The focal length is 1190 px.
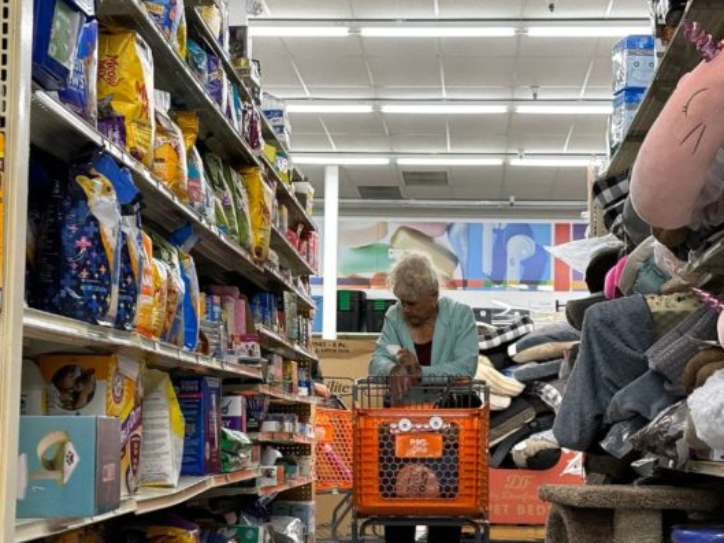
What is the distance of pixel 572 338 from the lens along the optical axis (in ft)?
22.4

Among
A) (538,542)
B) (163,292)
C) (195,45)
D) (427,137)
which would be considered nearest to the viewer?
(163,292)

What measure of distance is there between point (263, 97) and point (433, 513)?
10.6 feet

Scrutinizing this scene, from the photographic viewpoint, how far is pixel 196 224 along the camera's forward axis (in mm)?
3830

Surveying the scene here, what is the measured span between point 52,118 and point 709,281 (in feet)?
6.40

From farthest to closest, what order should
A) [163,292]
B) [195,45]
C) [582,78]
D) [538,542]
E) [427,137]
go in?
[427,137]
[582,78]
[538,542]
[195,45]
[163,292]

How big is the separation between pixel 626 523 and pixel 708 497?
23cm

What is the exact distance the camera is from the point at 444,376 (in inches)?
193

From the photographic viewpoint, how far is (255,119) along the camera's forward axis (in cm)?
523

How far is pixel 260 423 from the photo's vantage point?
5.41 metres

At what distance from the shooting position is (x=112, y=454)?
8.38 feet

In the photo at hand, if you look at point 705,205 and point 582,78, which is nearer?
point 705,205

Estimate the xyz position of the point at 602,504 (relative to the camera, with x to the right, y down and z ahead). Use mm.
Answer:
(648, 627, 3230)

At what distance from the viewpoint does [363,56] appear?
10.6m

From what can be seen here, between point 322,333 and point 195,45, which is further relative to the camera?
point 322,333

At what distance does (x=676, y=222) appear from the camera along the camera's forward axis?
2901mm

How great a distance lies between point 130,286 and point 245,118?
2.34 m

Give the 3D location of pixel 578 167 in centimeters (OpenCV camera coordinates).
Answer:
(264, -127, 1460)

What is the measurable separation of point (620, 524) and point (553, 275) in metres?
13.1

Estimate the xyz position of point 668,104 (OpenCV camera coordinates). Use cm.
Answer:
(69, -37, 269)

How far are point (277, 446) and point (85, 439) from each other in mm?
4108

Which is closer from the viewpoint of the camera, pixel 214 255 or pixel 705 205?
pixel 705 205

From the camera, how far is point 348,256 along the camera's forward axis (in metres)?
16.7
